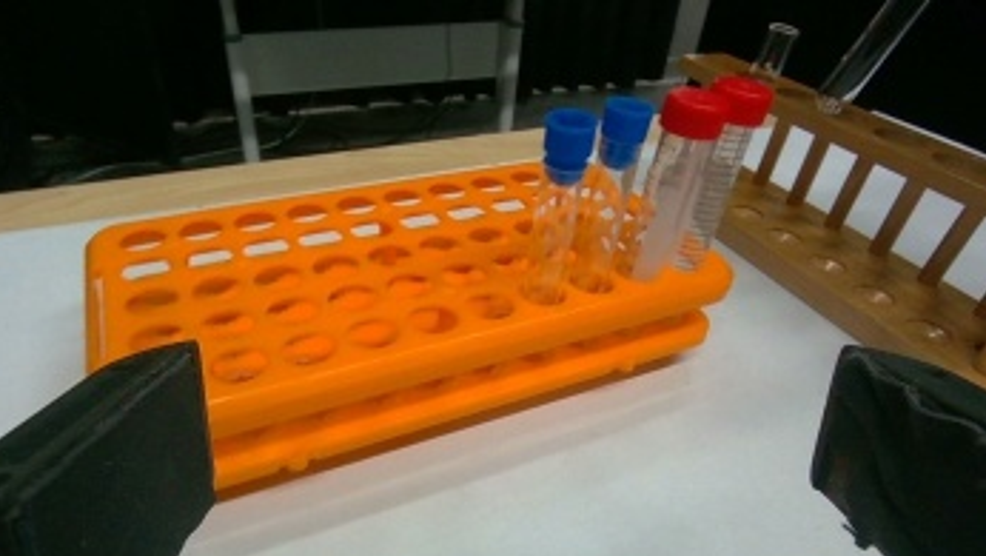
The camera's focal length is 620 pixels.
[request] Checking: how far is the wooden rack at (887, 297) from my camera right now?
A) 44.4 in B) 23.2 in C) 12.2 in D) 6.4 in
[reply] C
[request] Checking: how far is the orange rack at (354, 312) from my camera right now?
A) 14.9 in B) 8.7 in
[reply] B
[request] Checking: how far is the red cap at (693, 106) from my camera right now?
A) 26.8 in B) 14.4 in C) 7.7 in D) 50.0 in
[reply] C
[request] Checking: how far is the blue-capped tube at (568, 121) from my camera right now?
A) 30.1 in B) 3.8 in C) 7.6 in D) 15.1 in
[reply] C
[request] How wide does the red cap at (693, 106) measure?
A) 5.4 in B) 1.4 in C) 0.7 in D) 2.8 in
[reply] C
